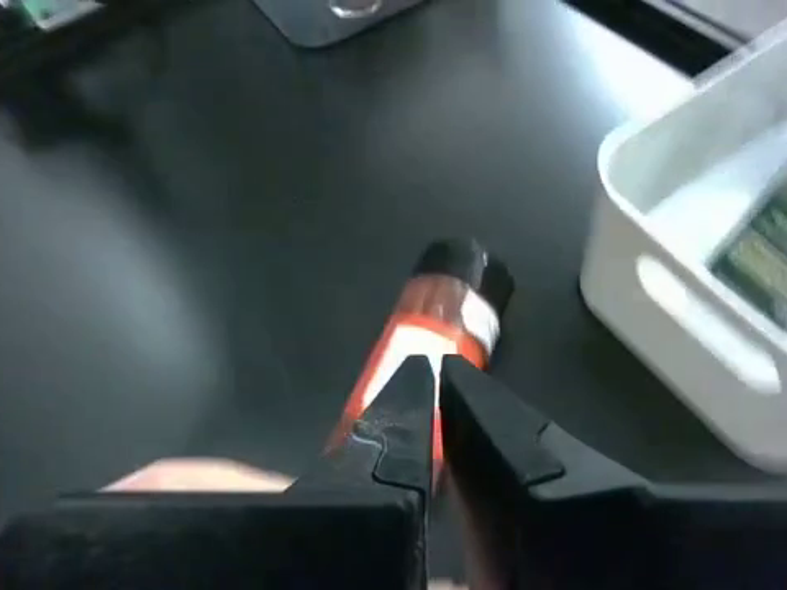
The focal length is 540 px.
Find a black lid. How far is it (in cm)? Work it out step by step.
Pixel: (456, 259)
Opposite edges: (426, 248), (513, 290)
Apparent size = √((513 - 426)² + (290 - 248)²) = 97 px
True size ≈ 4.5 cm
Distance = focal length · true size / apparent size = 540 · 4.5 / 97 = 25.1 cm
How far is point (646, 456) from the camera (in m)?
0.22
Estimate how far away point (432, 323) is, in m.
0.21
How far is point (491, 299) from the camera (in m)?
0.23
